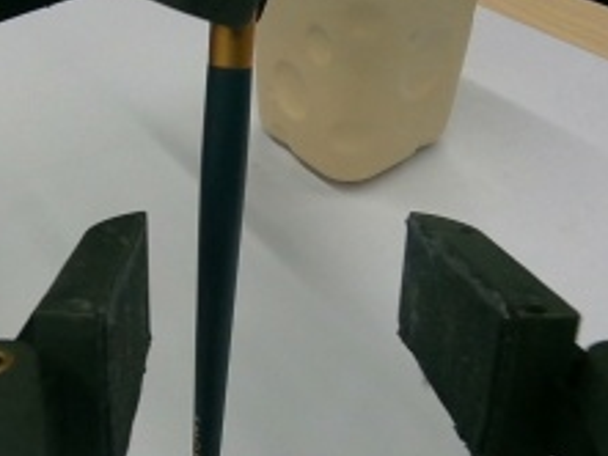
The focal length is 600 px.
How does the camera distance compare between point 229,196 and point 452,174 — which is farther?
point 452,174

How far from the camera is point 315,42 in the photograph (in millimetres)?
250

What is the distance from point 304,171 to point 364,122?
53 millimetres

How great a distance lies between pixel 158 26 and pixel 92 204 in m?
0.183

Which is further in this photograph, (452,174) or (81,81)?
(81,81)

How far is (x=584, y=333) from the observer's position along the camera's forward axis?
0.248 m

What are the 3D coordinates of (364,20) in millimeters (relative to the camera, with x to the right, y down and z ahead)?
(22, -79, 231)

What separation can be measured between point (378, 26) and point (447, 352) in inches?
6.78

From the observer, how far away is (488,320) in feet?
0.266

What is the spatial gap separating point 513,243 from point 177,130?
0.604 ft

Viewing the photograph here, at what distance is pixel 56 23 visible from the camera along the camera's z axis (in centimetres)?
42.2

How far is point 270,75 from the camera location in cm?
28.8

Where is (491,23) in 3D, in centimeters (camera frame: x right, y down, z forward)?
(12.4, -13.9, 42.0)

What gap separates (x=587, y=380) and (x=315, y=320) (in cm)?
17.6

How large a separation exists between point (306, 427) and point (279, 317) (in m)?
0.049

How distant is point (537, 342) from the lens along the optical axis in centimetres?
7.8

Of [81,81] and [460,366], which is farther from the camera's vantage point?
[81,81]

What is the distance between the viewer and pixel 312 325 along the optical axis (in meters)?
0.247

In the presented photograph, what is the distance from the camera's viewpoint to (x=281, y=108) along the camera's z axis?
29.5 centimetres

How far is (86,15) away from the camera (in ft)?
1.405

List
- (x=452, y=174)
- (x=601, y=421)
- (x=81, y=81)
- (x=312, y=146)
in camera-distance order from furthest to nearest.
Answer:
(x=81, y=81) > (x=452, y=174) > (x=312, y=146) > (x=601, y=421)

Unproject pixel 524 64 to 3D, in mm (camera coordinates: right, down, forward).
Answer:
(133, -100, 384)

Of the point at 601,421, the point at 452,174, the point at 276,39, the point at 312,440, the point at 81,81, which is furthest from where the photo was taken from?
the point at 81,81
